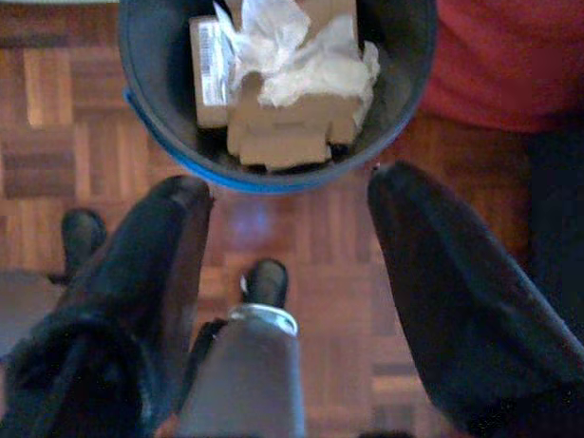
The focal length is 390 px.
| the dark round bin located at (143, 53) z-depth | 37.5cm |
| the spot at pixel (483, 234) z-depth | 6.6cm |
| the spot at pixel (148, 243) z-depth | 6.4cm |
| the spot at pixel (180, 358) z-depth | 7.2cm |
| the spot at pixel (253, 32) z-depth | 48.2cm |
